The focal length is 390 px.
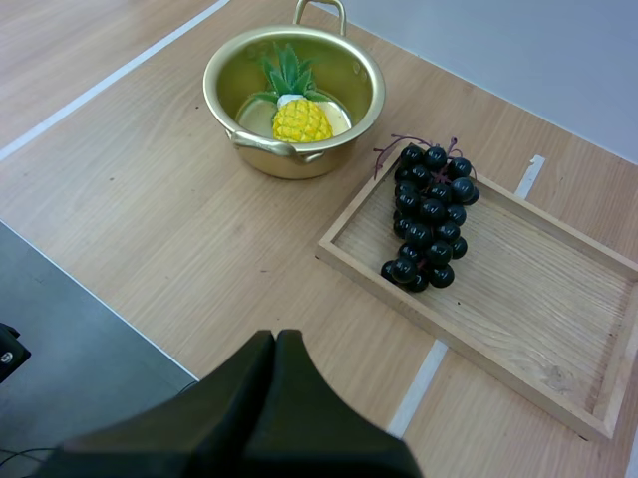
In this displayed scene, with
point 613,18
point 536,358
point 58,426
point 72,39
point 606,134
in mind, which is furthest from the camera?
point 58,426

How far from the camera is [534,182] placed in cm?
41.0

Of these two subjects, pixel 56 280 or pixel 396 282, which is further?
pixel 56 280

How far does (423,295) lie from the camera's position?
1.091 ft

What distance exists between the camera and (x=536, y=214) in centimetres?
36.2

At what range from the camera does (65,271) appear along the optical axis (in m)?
0.329

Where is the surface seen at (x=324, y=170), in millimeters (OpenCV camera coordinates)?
(3, -71, 380)

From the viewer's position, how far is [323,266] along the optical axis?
1.142 ft

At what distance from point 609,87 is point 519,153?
0.102 meters

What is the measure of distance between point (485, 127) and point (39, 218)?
0.470 m

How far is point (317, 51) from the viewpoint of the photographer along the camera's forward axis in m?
0.400

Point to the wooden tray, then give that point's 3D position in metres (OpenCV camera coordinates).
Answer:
(538, 328), at (0.185, 0.073, 0.326)

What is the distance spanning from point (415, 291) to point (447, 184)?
0.112m

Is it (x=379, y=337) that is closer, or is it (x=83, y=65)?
(x=379, y=337)

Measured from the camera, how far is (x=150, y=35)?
0.473 m

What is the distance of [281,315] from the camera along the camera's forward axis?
12.80 inches

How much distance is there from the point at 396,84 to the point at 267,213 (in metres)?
0.236

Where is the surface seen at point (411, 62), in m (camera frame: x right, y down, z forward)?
(0.113, -0.228, 0.484)
